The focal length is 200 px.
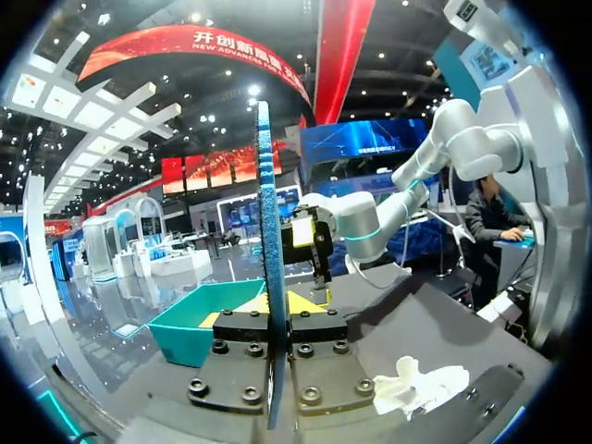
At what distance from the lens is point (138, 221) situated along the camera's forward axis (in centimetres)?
486.3

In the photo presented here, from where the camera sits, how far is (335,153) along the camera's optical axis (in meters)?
2.50

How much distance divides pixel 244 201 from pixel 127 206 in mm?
4446

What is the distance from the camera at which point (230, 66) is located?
135.24 inches

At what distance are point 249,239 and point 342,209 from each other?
6.23 meters

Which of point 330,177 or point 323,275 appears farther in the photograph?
point 330,177

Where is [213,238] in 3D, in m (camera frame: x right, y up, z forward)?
(-2.589, -0.561, 6.244)

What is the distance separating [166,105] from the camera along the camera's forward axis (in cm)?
405.5

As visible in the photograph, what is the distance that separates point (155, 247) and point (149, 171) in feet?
11.15

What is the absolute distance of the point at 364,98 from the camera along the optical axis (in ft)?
16.25

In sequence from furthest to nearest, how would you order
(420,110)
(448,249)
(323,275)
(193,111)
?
(420,110)
(193,111)
(448,249)
(323,275)

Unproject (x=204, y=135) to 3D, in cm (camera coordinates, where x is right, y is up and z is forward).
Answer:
(-293.7, 296.8, 584.7)

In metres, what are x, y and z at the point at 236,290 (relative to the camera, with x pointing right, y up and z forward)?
(-0.215, -0.278, 0.731)

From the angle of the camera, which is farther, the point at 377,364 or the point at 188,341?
the point at 188,341

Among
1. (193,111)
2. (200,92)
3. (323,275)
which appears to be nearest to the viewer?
(323,275)

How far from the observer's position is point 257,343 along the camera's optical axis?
0.07 meters

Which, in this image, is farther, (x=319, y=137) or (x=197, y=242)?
(x=197, y=242)

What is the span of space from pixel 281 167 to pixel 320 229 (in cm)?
642.7

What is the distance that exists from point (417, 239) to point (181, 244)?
6.37 meters

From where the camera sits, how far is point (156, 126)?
4.40 meters

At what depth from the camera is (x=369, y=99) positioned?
4.98 metres

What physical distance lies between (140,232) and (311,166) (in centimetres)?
556.8

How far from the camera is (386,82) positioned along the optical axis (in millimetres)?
4152
